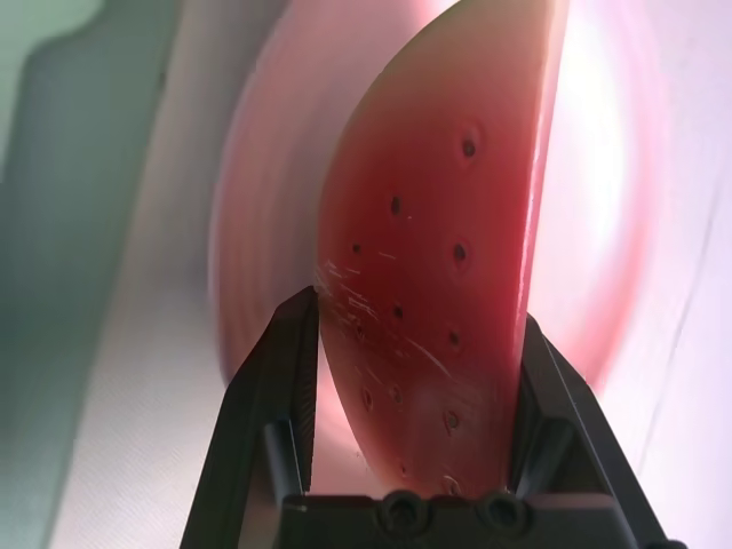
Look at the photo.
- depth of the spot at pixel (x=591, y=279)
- 21.5 centimeters.
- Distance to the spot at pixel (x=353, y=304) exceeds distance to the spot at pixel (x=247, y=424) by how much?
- 3.1 centimeters.
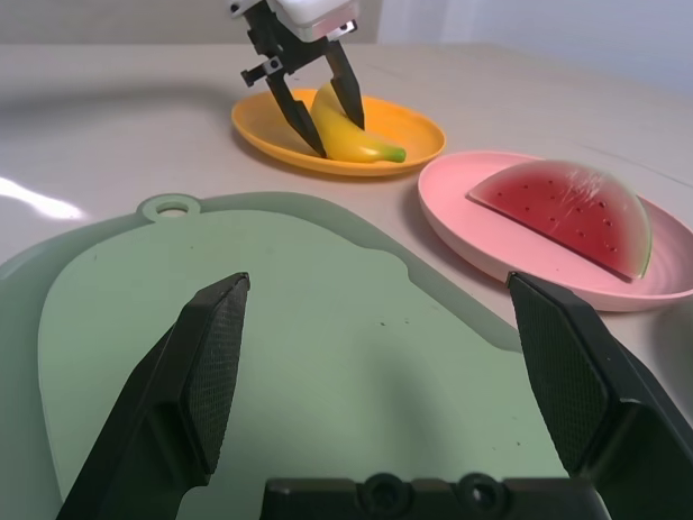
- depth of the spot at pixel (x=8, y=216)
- 26.1 centimeters.
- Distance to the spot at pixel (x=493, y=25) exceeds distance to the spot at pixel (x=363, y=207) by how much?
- 69.5 centimeters.
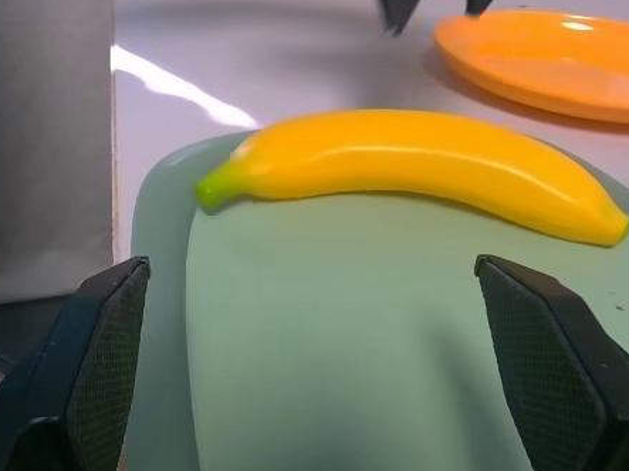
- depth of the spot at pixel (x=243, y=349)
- 17.1 centimeters.
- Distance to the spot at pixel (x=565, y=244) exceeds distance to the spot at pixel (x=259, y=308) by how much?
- 4.2 centimeters.
